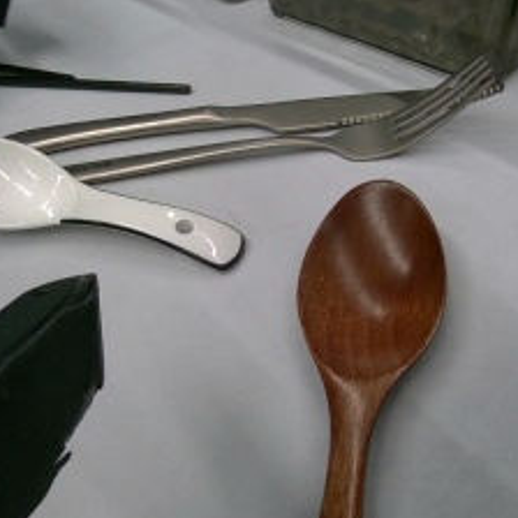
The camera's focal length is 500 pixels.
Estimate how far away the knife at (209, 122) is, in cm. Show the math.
True size ≈ 18.0 cm
Edge pixels: (10, 138), (397, 108)
Size in pixels = √((397 - 10)² + (138 - 108)²) = 388 px
Distance from the camera = focal length · true size / size in pixels = 500 · 18.0 / 388 = 23.2 cm
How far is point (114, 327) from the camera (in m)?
0.16
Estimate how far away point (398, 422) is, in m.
0.13
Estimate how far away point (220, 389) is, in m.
0.14
